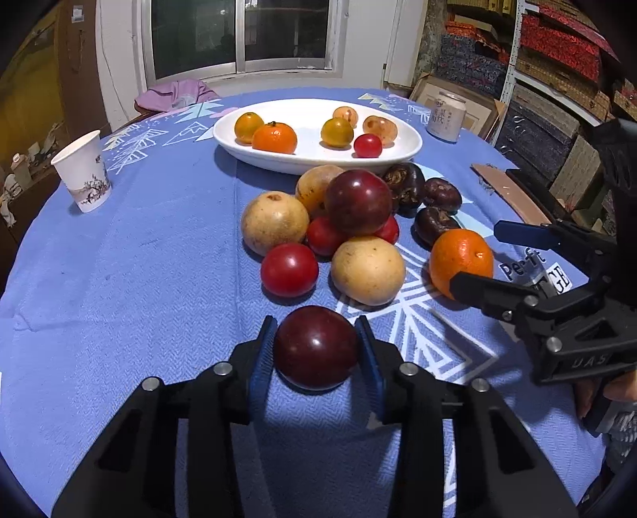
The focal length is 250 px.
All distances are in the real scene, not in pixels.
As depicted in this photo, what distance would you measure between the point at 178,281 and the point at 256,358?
95 millimetres

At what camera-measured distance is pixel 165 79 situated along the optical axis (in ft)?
2.98

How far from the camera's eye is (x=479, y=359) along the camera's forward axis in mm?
119

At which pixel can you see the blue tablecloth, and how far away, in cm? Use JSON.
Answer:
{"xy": [120, 279], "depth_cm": 14.2}

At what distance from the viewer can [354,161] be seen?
7.33 inches

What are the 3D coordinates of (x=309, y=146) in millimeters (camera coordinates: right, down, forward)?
(-7, -138, 269)

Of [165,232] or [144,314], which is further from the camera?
[165,232]

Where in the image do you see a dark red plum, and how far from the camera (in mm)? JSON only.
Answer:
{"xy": [315, 348], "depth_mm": 94}

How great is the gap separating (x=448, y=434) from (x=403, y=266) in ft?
0.33

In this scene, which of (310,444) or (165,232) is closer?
(310,444)

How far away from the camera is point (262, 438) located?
0.09 m

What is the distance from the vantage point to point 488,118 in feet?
2.73

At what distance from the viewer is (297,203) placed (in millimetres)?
156

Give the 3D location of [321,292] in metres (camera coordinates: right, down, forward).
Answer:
(0.004, 0.018, 0.150)

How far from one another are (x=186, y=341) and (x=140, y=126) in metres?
0.55

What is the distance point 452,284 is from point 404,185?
10.7cm

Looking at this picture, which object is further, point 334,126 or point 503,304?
point 334,126

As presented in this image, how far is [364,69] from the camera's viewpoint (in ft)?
3.77

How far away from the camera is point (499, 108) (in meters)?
0.76
